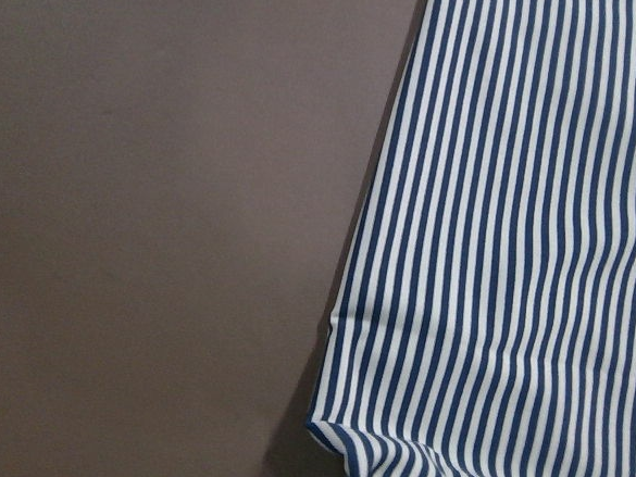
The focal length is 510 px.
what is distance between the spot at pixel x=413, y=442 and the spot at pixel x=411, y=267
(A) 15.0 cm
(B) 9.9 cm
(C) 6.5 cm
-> C
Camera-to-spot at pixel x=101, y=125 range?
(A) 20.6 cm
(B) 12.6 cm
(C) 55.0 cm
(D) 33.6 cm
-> A
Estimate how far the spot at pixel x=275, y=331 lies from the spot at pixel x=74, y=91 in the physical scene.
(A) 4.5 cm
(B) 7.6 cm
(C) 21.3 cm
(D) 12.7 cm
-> D
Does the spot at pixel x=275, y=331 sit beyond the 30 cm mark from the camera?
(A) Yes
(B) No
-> B
